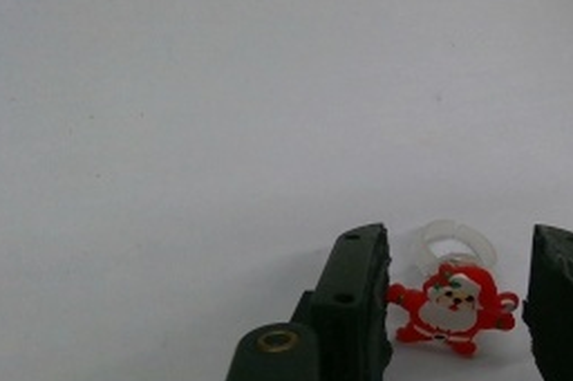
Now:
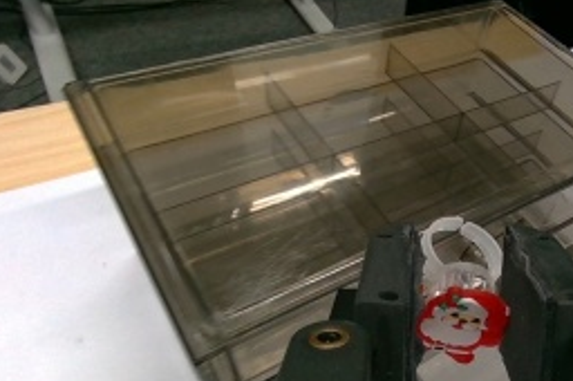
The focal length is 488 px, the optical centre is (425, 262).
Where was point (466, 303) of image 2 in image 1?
moved
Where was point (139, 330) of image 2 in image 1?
out of view
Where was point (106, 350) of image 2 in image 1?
out of view
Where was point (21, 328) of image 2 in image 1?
out of view
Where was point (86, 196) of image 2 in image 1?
out of view
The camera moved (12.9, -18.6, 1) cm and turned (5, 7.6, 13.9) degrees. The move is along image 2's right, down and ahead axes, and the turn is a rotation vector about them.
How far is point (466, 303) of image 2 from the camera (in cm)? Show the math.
Match in image 1: it moved, so can't triangulate
Depth ≈ 9.3 cm
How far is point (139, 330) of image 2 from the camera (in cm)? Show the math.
Match in image 1: out of view, so can't triangulate
Depth ≈ 23.6 cm
